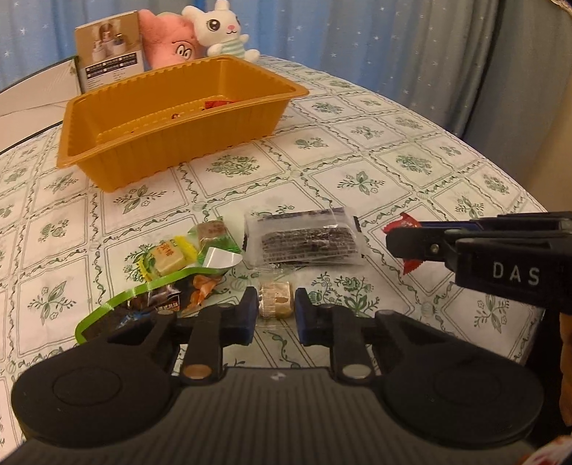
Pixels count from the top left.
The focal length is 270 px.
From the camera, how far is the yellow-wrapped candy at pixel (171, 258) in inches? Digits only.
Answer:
6.6
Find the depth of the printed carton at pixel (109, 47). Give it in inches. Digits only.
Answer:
13.7
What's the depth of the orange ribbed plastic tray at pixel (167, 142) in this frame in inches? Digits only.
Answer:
9.2
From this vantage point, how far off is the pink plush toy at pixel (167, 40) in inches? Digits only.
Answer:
16.6
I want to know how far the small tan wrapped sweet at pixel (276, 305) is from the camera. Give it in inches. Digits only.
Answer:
5.9
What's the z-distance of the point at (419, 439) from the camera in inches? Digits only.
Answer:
1.4
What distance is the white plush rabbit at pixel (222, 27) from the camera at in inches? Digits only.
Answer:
17.0
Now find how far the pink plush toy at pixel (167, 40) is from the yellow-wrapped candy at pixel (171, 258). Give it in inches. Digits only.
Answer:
20.2
